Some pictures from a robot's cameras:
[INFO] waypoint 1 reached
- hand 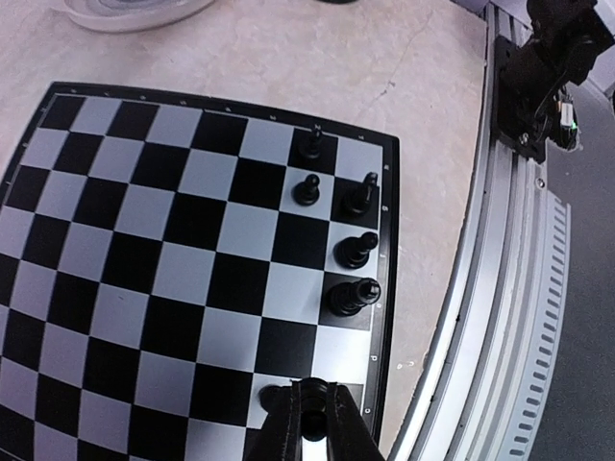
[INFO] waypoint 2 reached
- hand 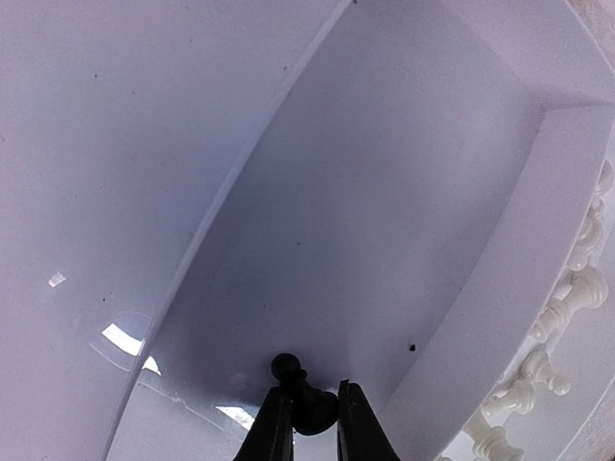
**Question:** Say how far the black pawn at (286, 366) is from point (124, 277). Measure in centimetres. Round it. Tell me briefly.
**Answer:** 5 centimetres or so.

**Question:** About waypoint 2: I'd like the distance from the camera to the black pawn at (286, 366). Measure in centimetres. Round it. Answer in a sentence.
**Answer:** That's 8 centimetres.

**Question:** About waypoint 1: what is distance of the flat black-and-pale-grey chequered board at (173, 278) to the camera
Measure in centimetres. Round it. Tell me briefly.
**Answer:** Around 18 centimetres.

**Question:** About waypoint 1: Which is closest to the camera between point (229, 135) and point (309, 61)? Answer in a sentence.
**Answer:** Point (229, 135) is nearer the lens.

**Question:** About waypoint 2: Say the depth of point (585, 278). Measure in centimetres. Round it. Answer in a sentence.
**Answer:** It's roughly 10 centimetres from the lens.

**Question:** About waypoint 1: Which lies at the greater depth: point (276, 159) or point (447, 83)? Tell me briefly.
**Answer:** Point (447, 83).

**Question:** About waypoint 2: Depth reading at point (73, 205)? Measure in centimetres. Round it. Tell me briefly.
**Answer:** Looks like 7 centimetres.

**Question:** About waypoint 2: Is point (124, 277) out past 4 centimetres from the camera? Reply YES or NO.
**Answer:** YES.

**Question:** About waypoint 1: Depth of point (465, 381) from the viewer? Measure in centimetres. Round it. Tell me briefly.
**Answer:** Approximately 21 centimetres.

